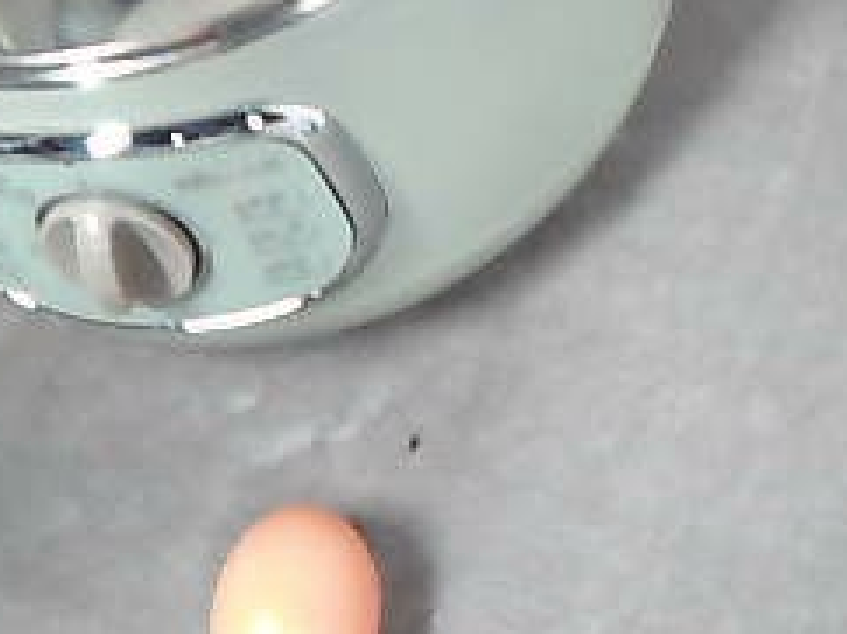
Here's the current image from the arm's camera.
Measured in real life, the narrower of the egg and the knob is the knob.
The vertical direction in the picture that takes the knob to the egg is down.
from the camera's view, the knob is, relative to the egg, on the left.
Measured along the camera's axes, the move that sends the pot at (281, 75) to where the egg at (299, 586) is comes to 0.1 cm right, 11.7 cm down and 4.1 cm forward.
